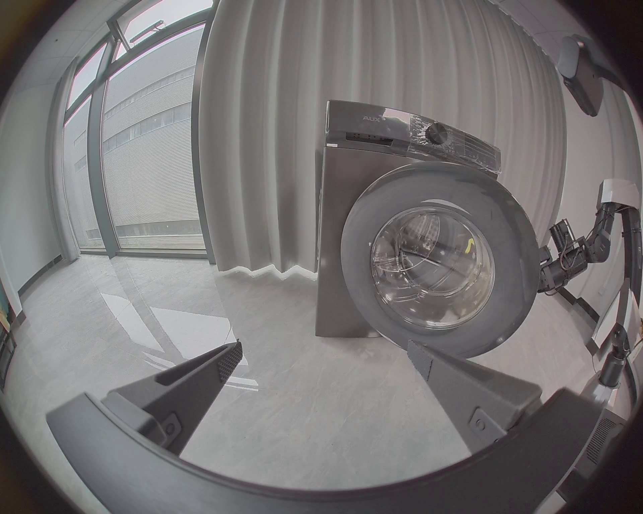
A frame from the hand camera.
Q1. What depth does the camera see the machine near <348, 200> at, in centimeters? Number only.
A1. 47

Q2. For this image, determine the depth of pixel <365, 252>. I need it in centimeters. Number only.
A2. 47

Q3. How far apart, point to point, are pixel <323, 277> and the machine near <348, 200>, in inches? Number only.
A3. 10

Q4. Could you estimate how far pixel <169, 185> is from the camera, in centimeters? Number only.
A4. 101

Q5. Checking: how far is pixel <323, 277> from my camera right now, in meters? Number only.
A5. 0.58

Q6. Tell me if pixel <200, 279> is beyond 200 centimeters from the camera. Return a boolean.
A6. false

